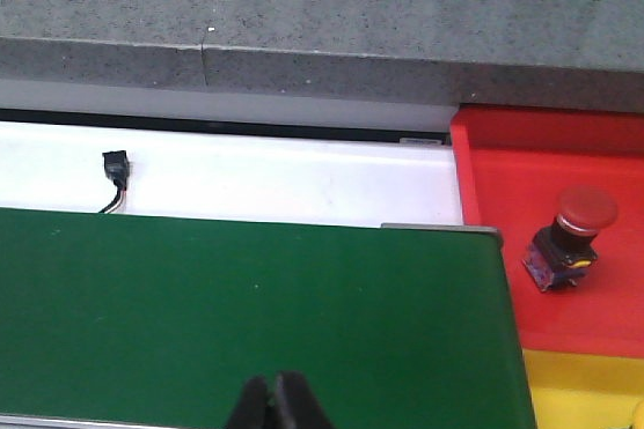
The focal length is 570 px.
Estimate depth: the yellow tray at [584, 393]. (in centimetres) No need to be exact. Write numbers in words. Thirty-seven centimetres
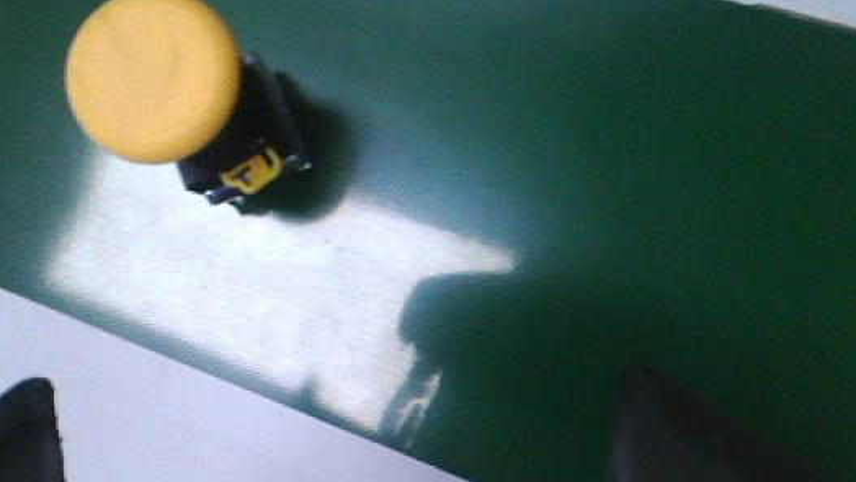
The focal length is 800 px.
Estimate depth: the yellow button at [154, 58]. (in centimetres) No need to be exact. Write numbers in words. Sixteen centimetres
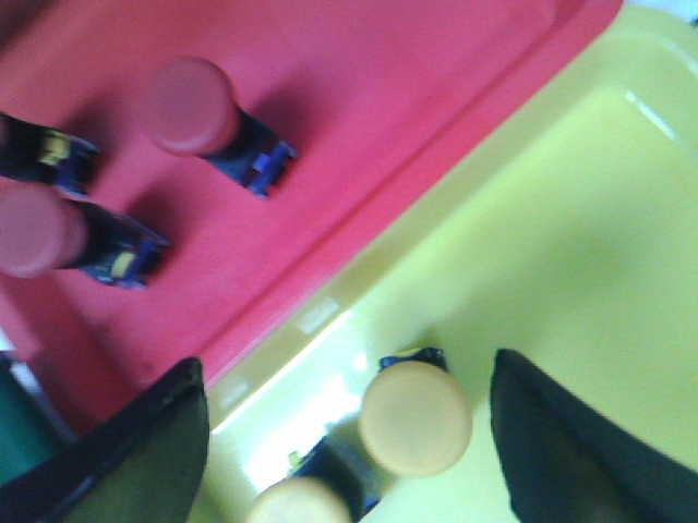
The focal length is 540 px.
Estimate depth: the yellow tray at [551, 250]. (in centimetres) No need to be exact. Write numbers in words. Twenty-five centimetres
